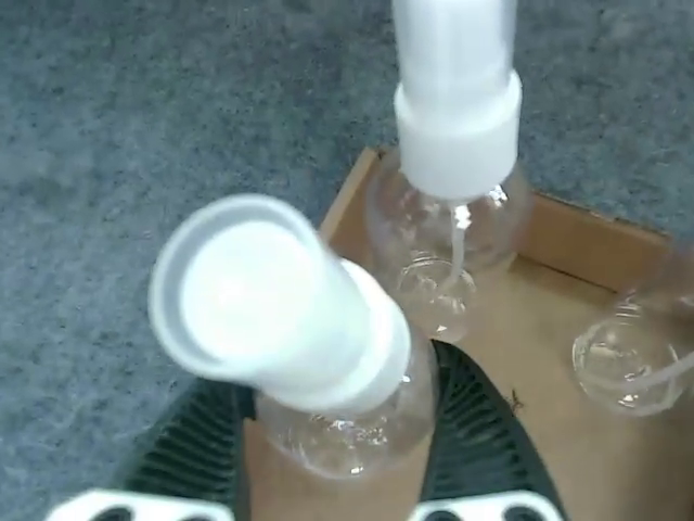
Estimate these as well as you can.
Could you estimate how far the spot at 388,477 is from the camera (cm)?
Somewhere near 17.3 centimetres.
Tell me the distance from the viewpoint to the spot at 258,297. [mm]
Around 60 millimetres.
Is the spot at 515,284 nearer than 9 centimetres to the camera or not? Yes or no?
no
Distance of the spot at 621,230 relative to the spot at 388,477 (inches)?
It comes to 4.5 inches.
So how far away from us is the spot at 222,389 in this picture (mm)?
Somewhere near 100 millimetres.
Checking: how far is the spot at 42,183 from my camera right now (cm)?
About 23.8 centimetres from the camera.
